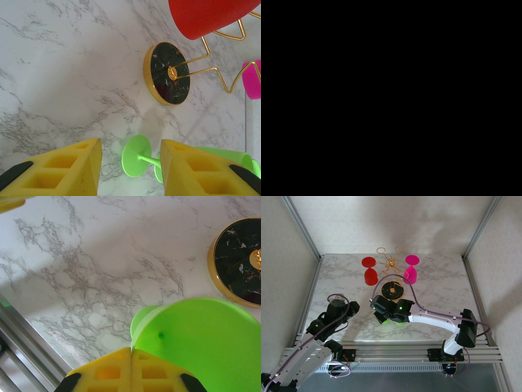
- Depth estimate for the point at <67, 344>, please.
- 26.5 cm
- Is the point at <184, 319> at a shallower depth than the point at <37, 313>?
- yes
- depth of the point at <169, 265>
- 28.4 cm
